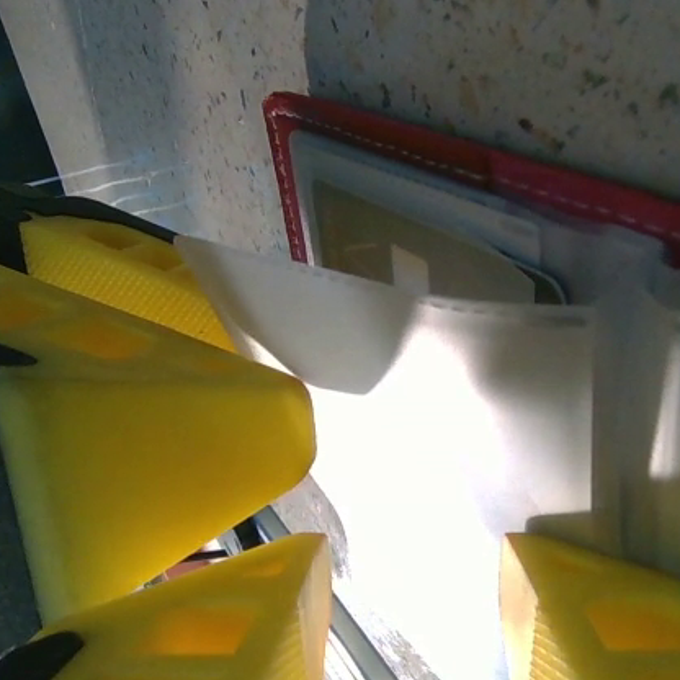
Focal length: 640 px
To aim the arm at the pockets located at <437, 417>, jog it 3 mm right and 18 mm up.
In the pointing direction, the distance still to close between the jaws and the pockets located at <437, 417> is 11 mm.
